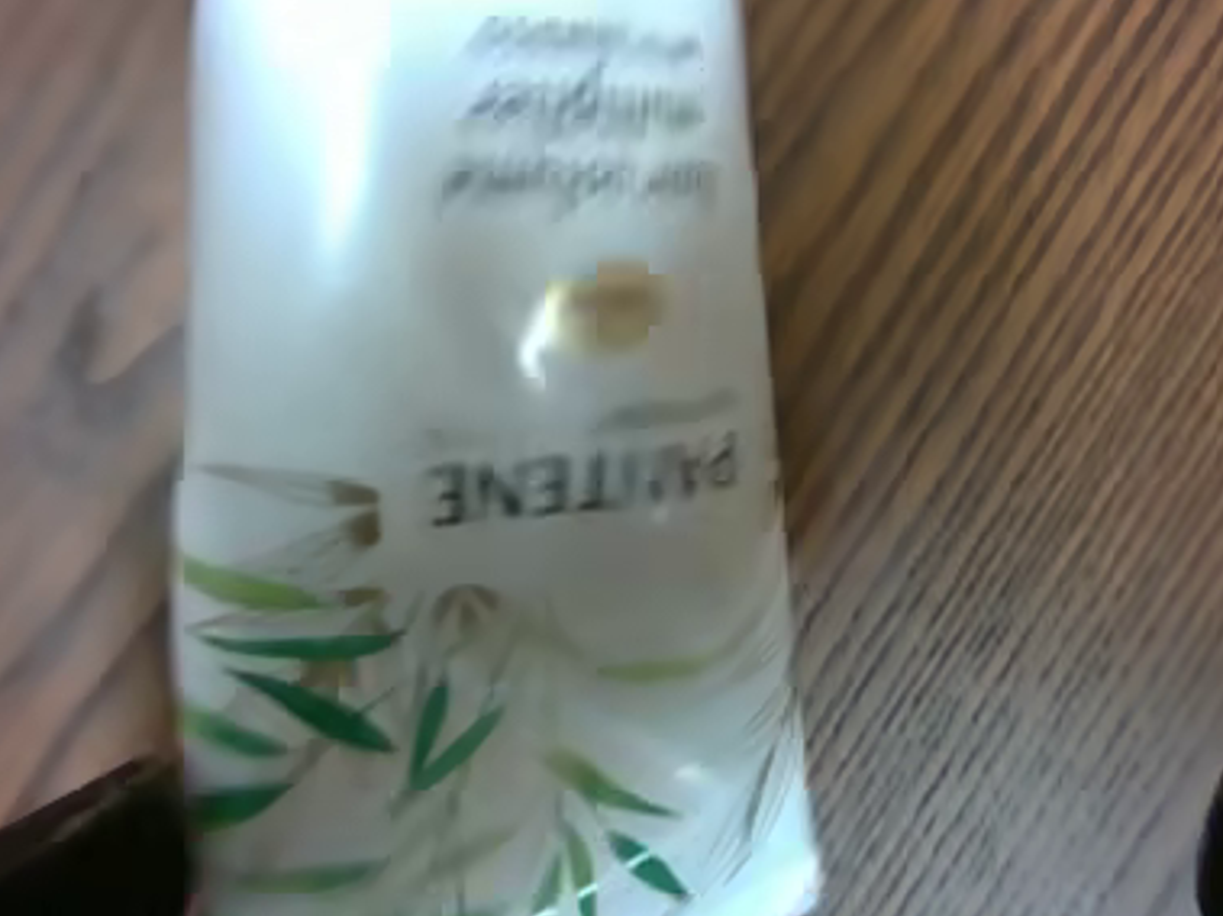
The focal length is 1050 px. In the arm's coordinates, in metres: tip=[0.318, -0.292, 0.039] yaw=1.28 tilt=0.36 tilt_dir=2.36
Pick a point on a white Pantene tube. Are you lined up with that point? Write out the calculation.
White Pantene tube: at (475, 443)
Spot straight below the gripper: (633, 667)
Gap right in the image ≈ -0.019 m
Gap up in the image ≈ 0.034 m
Image right, in the arm's axes = (cos(yaw), sin(yaw)) = (cos(1.28), sin(1.28)) = (0.287, 0.958)
Image up, in the arm's axes = (-sin(yaw), cos(yaw)) = (-0.958, 0.287)
Move = gap right · image right + gap up · image up = -0.019 · (0.287, 0.958) + 0.034 · (-0.958, 0.287) = (-0.038, -0.008) m
Goal = tip + move = (0.318, -0.292) + (-0.038, -0.008) = (0.280, -0.300) m
Distance to move = √((-0.038)² + (-0.008)²) = 0.039 m
Lined up (within 0.02 m)? 0.039 ≥ 0.02, so no
